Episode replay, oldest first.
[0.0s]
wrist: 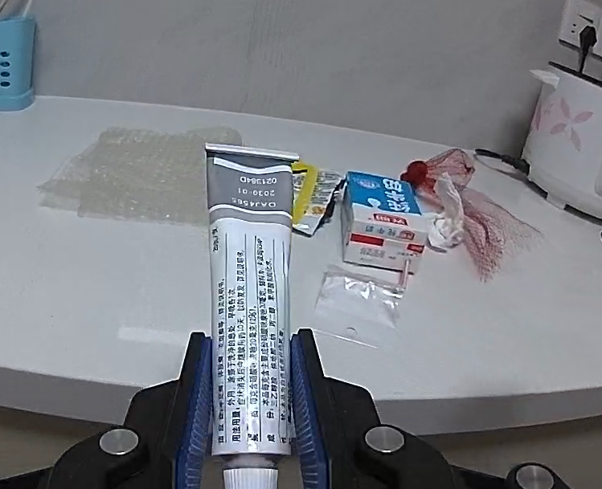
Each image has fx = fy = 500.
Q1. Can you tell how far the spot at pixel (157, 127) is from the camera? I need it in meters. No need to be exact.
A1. About 0.61m

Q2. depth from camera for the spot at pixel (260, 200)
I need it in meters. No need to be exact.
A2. About 0.14m

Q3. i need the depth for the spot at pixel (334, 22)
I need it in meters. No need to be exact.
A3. About 0.68m

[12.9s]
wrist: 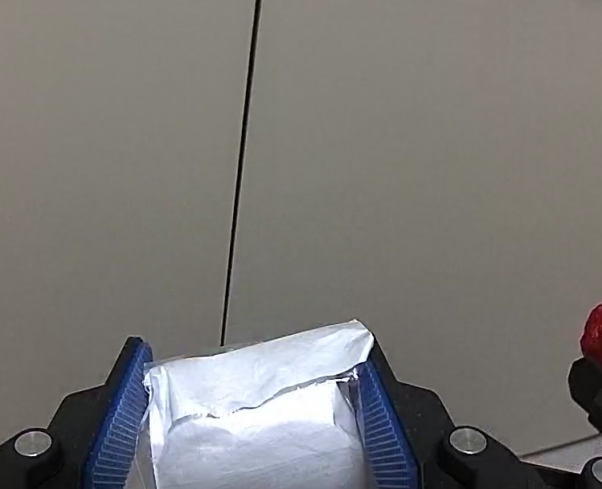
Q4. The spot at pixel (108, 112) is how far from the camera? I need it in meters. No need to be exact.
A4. About 0.22m

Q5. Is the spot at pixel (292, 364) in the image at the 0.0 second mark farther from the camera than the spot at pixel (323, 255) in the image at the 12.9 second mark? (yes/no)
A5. No

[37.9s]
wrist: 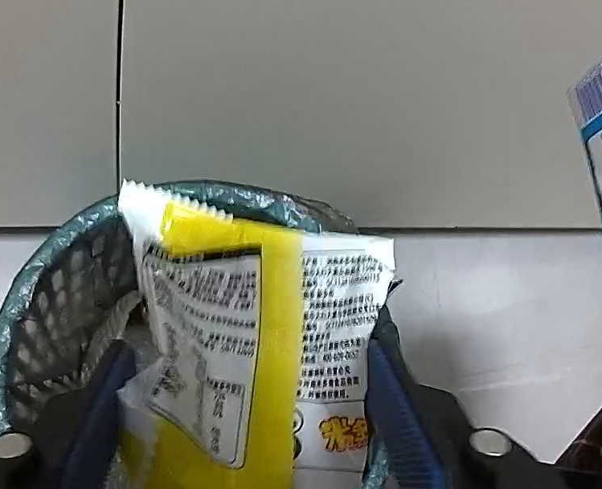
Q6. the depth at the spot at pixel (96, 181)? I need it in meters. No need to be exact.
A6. About 0.35m

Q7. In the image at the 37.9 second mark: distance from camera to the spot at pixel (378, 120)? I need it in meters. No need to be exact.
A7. About 0.32m

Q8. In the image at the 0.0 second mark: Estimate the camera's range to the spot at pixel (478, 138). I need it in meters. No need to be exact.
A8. About 0.80m

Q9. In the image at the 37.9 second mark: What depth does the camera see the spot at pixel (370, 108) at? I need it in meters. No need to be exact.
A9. About 0.31m

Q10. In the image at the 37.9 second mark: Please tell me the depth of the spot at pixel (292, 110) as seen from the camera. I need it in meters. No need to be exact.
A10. About 0.30m

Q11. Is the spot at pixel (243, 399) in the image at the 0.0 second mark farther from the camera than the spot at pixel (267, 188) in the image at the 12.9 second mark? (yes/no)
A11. No

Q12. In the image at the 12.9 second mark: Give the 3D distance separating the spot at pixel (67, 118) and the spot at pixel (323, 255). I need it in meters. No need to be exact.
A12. About 0.17m

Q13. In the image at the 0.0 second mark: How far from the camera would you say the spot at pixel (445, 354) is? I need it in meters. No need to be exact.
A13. About 0.33m

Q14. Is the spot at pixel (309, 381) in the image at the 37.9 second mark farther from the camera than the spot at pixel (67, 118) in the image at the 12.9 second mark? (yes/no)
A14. No

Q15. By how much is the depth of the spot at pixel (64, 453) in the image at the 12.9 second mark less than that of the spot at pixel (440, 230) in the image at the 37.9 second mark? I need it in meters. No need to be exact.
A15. 0.62m

